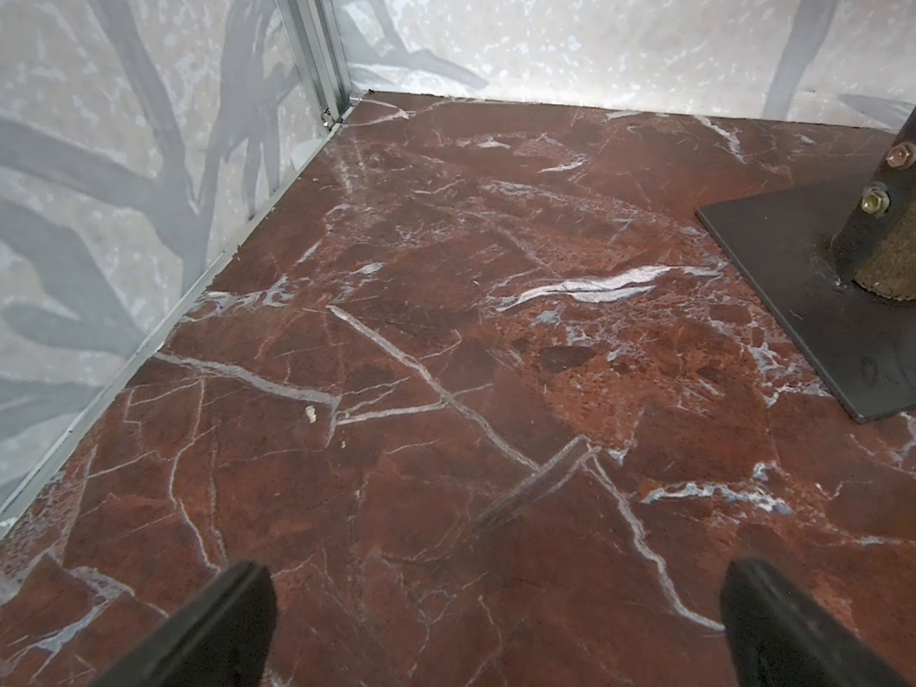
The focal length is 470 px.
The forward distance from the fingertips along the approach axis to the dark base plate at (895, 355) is 125 millimeters.
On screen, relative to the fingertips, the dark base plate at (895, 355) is higher.
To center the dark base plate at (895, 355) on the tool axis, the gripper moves 184 millimeters to the right and 25 millimeters down.
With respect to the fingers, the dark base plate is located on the right.
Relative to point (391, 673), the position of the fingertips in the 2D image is higher.
